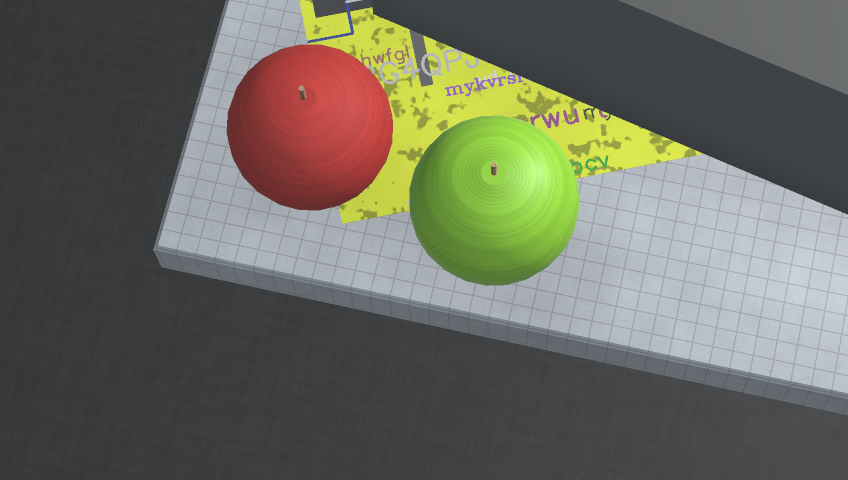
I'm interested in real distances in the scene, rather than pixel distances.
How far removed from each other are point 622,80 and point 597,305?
0.103m

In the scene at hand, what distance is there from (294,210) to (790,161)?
0.228 metres

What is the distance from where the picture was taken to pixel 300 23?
99.4 centimetres

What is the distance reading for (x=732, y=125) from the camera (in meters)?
0.922

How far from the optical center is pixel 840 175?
918mm

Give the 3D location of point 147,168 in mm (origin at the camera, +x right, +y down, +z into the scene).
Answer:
(-247, -64, 1853)

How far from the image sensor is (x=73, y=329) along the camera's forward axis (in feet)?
5.925

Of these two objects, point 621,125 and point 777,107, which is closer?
point 777,107

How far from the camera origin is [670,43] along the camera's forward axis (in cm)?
87.5

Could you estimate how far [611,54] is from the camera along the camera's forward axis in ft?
2.992

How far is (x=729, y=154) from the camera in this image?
0.952 metres

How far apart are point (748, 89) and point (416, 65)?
177 mm

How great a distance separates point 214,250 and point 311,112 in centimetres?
9.4

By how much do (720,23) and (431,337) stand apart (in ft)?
2.761

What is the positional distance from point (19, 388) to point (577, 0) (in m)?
1.028

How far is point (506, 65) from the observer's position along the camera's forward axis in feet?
3.205

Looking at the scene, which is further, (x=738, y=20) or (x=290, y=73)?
(x=738, y=20)

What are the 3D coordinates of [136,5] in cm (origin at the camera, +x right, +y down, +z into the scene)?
(-26.5, -21.6, 190.6)

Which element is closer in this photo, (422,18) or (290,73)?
(290,73)

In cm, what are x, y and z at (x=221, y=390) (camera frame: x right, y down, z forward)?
(-17.4, 13.0, 178.3)

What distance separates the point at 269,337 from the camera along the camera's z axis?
179.8 cm
